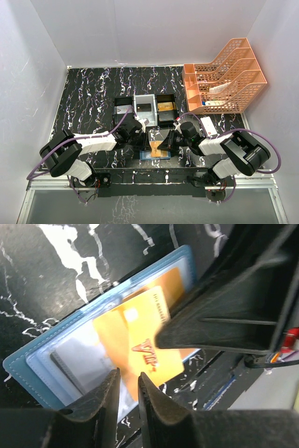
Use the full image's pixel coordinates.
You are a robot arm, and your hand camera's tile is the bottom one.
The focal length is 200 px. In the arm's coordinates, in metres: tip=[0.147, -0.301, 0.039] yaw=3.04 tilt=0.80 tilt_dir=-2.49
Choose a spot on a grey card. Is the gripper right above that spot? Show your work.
Grey card: pixel (73, 368)
Spot straight below the gripper: (120, 369)
Gap right in the image ≈ -0.036 m
Gap up in the image ≈ 0.009 m
Image right, in the arm's axes = (cos(yaw), sin(yaw)) = (cos(3.04), sin(3.04)) = (-0.995, 0.101)
Image up, in the arm's axes = (-sin(yaw), cos(yaw)) = (-0.101, -0.995)
Move = gap right × image right + gap up × image up = -0.036 × (-0.995, 0.101) + 0.009 × (-0.101, -0.995) = (0.035, -0.013) m
New position = tip + move = (0.147, -0.301) + (0.035, -0.013) = (0.182, -0.314) m
Length of the move = √(0.035² + (-0.013)²) = 0.037 m
Lined up (within 0.02 m)? 0.037 ≥ 0.02, so no
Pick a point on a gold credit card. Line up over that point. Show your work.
Gold credit card: pixel (134, 342)
Spot straight below the gripper: (120, 369)
Gap right in the image ≈ 0.010 m
Gap up in the image ≈ 0.021 m
Image right, in the arm's axes = (cos(yaw), sin(yaw)) = (cos(3.04), sin(3.04)) = (-0.995, 0.101)
Image up, in the arm's axes = (-sin(yaw), cos(yaw)) = (-0.101, -0.995)
Move = gap right × image right + gap up × image up = 0.010 × (-0.995, 0.101) + 0.021 × (-0.101, -0.995) = (-0.012, -0.020) m
New position = tip + move = (0.147, -0.301) + (-0.012, -0.020) = (0.135, -0.321) m
Length of the move = √((-0.012)² + (-0.020)²) = 0.023 m
Lined up to begin with (within 0.02 m)? 0.023 ≥ 0.02, so no
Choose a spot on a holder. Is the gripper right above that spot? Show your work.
Holder: pixel (37, 363)
Spot straight below the gripper: (120, 369)
Gap right in the image ≈ -0.057 m
Gap up in the image ≈ 0.017 m
Image right, in the arm's axes = (cos(yaw), sin(yaw)) = (cos(3.04), sin(3.04)) = (-0.995, 0.101)
Image up, in the arm's axes = (-sin(yaw), cos(yaw)) = (-0.101, -0.995)
Move = gap right × image right + gap up × image up = -0.057 × (-0.995, 0.101) + 0.017 × (-0.101, -0.995) = (0.055, -0.023) m
New position = tip + move = (0.147, -0.301) + (0.055, -0.023) = (0.202, -0.324) m
Length of the move = √(0.055² + (-0.023)²) = 0.060 m
Lined up (within 0.02 m)? 0.060 ≥ 0.02, so no
